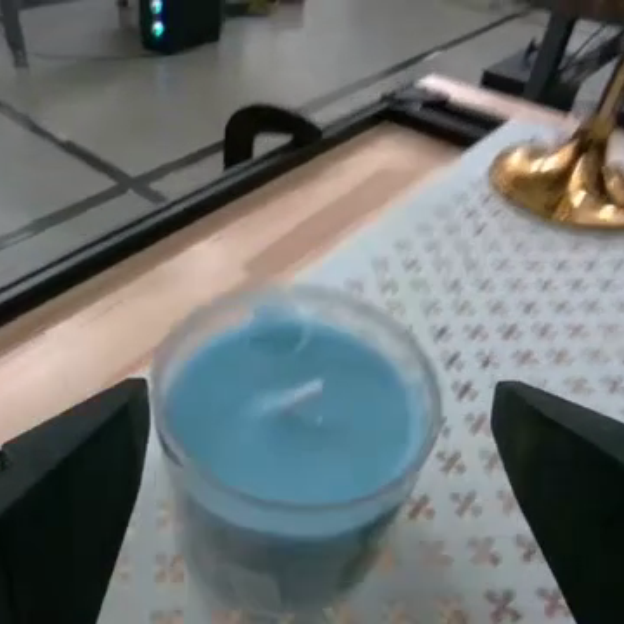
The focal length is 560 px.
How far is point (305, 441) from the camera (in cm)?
9.8
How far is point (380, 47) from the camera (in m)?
3.617
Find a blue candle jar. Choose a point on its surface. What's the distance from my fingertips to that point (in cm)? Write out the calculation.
Where the fingertips would meet: at (323, 415), depth ≈ 11.0 cm
Blue candle jar: at (293, 425), depth ≈ 10.0 cm
Ahead = object depth - fingertip depth = 10.0 - 11.0 = -1.0 cm
Right of the fingertips ≈ -0.6 cm
Down from the fingertips ≈ 0.0 cm
Distance = √(ahead² + right² + down²) = √((-1.0)² + (-0.6)² + 0.0²) = 1.2 cm
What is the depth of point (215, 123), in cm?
266.8
